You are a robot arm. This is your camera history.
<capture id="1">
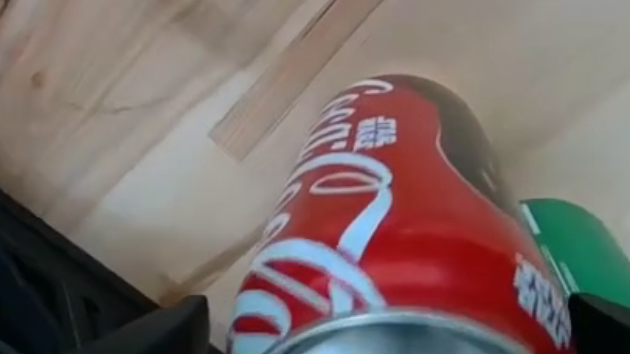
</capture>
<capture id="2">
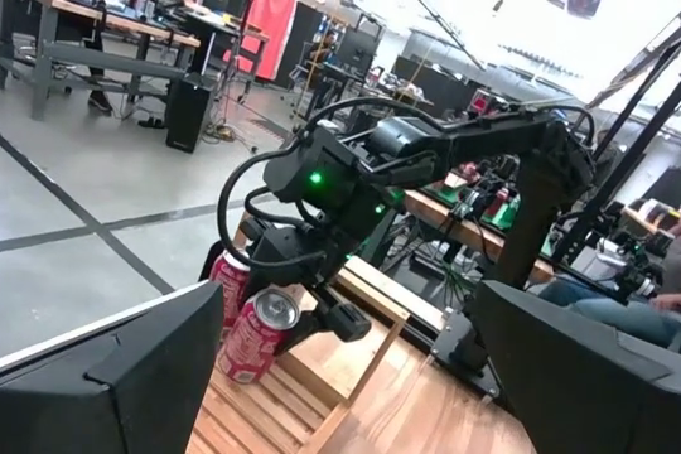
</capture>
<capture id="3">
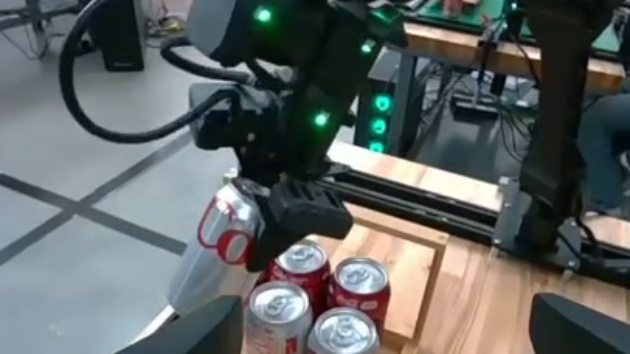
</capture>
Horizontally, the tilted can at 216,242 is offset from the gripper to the left.
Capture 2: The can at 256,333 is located 38.3cm from the end effector's fingertips.
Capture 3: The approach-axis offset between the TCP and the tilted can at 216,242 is 27.0cm.
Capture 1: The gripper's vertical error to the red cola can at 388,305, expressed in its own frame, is 2.0cm up.
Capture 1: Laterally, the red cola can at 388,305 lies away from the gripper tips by 0.4cm left.
